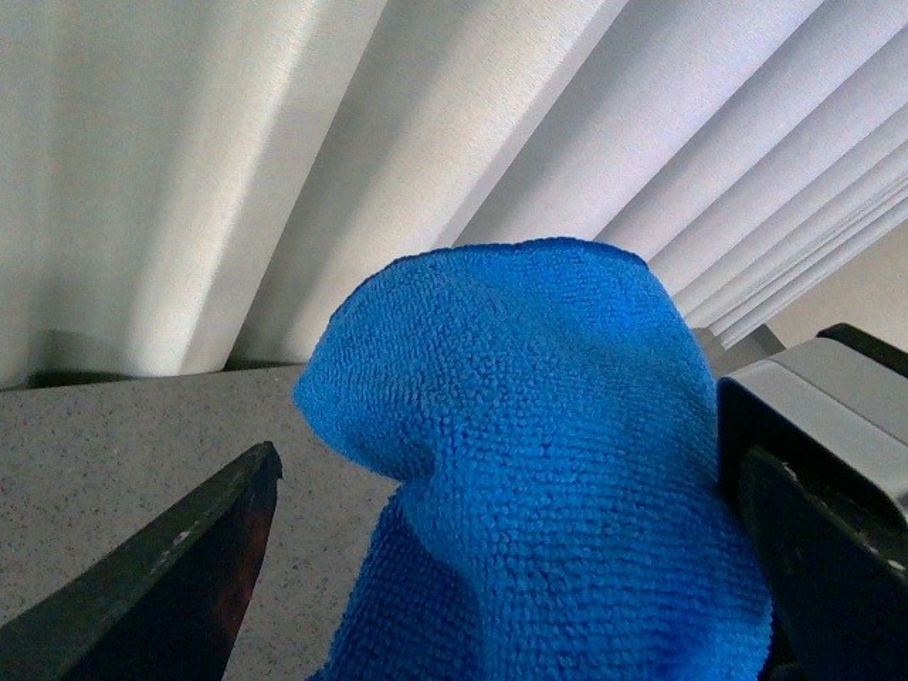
Distance from the claw tips to the towel seen at (539,470) is estimated at 9 mm.
